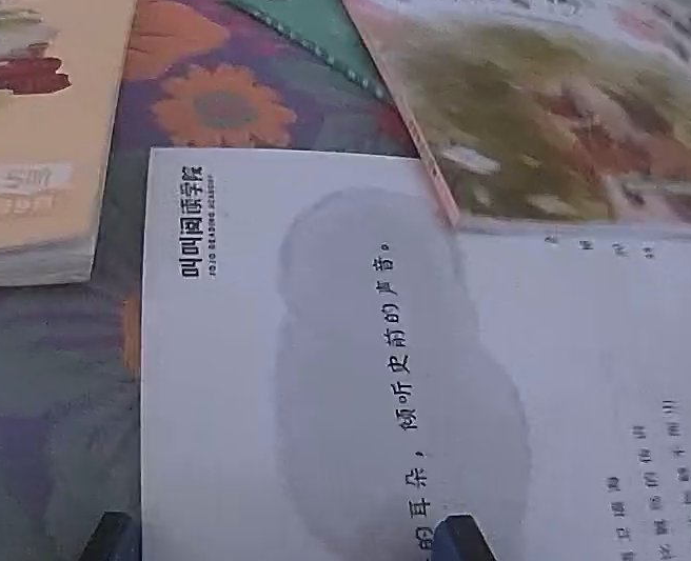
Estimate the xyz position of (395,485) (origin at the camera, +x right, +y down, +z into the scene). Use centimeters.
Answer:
(1.1, 4.2, 13.0)

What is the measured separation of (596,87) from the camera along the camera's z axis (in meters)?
0.235

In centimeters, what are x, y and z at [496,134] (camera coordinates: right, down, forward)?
(4.7, -4.6, 19.6)

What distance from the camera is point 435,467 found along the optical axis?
134 mm

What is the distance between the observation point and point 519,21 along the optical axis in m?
0.258

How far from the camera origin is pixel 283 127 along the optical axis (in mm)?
190

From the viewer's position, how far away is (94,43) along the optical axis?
7.19 inches

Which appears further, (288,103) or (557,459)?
(288,103)

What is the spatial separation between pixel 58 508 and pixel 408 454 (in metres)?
0.074

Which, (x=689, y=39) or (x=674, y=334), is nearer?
(x=674, y=334)

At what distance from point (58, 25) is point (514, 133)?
152mm

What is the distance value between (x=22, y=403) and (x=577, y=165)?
0.567 feet

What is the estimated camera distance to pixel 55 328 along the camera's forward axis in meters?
0.134

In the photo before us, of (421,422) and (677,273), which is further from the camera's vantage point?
(677,273)

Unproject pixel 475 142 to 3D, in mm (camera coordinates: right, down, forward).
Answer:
(39, -42, 190)

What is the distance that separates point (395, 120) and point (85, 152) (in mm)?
99

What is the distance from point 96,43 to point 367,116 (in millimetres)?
88

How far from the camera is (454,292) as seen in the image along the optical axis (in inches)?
6.30

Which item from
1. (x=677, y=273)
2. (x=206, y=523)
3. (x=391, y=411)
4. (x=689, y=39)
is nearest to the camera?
(x=206, y=523)

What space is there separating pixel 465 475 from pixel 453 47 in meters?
0.158

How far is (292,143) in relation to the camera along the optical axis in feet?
0.615

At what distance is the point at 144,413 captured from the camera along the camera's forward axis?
0.416 feet

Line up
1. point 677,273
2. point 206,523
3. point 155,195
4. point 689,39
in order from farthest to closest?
point 689,39
point 677,273
point 155,195
point 206,523
